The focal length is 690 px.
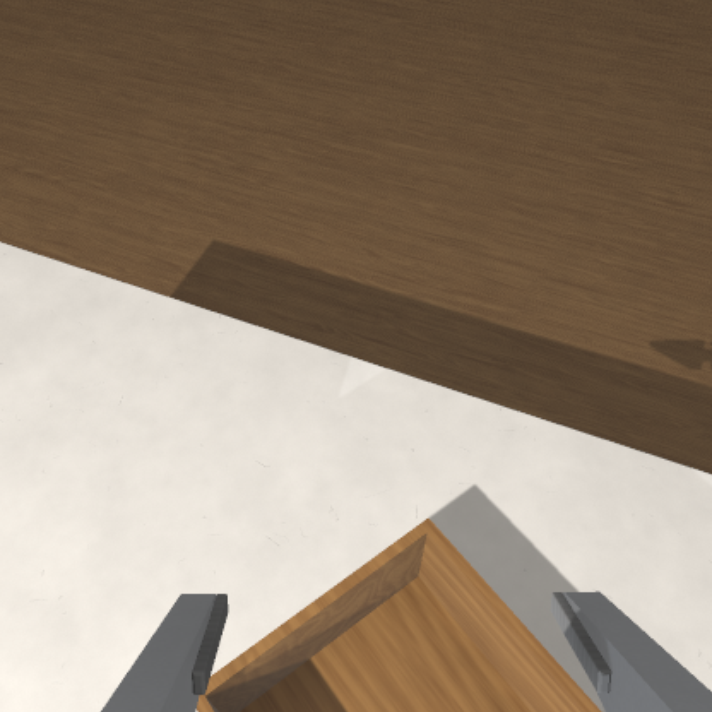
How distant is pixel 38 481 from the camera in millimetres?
536

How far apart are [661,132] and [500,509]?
1736mm

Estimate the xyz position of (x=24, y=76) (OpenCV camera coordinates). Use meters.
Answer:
(-1.022, -0.860, 2.148)

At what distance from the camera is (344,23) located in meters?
2.311

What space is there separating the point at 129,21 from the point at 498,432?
7.539ft

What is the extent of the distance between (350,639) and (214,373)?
0.257m

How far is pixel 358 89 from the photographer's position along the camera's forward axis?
6.819 ft

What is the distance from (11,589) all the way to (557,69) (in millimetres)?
2111

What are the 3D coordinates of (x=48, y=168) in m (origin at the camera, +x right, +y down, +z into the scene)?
(-0.832, -0.505, 1.871)

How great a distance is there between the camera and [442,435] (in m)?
0.562

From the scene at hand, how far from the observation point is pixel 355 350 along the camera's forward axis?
1483mm

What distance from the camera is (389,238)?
1.692 meters

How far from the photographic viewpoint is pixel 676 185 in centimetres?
180.2

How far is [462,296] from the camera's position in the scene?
157.5 centimetres

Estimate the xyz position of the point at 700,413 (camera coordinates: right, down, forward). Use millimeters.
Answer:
(678, 115, 1382)

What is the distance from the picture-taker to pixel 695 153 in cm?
188.1
